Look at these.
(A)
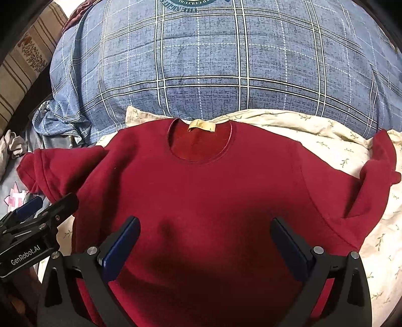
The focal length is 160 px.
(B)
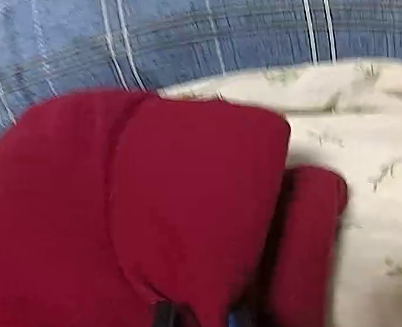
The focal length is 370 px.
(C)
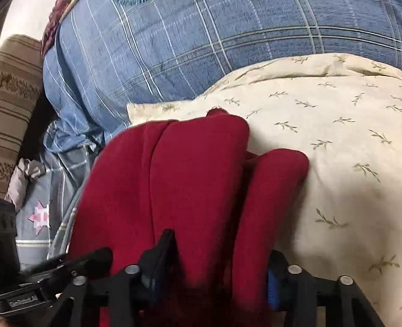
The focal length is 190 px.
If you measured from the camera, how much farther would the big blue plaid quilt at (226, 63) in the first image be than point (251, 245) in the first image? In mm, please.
95
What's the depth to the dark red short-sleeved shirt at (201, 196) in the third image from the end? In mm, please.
159
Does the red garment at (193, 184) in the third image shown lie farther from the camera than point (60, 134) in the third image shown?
No.
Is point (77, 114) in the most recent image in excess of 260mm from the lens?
Yes.
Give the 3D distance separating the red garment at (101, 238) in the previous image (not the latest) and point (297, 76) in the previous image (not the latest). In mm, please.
190
